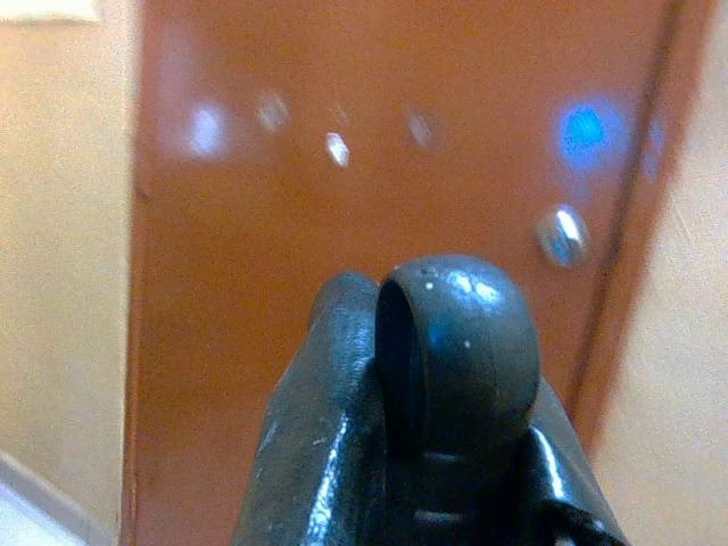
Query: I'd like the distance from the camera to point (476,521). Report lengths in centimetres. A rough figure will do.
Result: 6 centimetres
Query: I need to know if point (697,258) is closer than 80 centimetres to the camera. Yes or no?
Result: yes
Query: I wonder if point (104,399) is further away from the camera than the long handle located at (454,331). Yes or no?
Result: yes
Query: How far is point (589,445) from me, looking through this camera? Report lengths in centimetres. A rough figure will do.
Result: 53 centimetres
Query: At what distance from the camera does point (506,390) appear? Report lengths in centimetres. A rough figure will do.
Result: 6 centimetres
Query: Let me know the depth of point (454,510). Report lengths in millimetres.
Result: 61 millimetres
